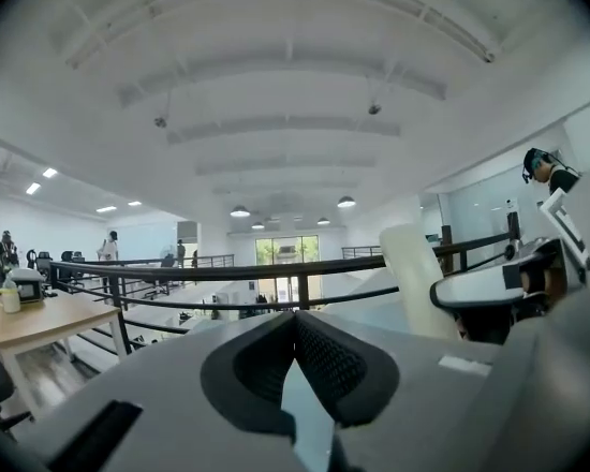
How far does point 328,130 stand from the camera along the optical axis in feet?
11.641

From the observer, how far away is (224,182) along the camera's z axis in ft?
17.626

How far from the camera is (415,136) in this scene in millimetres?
3446

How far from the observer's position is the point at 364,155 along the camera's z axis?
459.5 centimetres

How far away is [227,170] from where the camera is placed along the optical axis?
4.715 m

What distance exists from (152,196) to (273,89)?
12.061ft

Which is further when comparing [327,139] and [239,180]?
[239,180]

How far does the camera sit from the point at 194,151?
12.317 feet

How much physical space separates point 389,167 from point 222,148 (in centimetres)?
540.1

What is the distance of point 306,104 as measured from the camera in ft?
9.071

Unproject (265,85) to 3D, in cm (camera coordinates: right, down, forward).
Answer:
(-54.1, -270.6, 223.2)

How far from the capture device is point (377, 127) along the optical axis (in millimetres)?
3378

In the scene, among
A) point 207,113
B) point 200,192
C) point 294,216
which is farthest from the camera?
point 294,216

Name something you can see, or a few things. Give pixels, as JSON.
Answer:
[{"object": "handset", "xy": [416, 281]}]

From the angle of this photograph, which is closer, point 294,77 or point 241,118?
point 294,77

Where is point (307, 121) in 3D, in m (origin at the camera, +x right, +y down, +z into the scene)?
(0.285, -2.673, 3.290)

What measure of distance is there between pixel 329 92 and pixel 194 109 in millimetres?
2742

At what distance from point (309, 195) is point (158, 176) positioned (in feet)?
17.485
